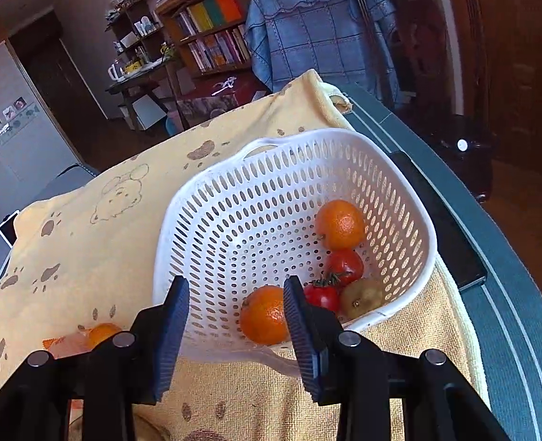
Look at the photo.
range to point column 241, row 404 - 6.7 inches
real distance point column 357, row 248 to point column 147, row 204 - 10.8 inches
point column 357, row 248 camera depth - 8.9 inches
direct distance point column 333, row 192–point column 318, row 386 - 7.8 inches
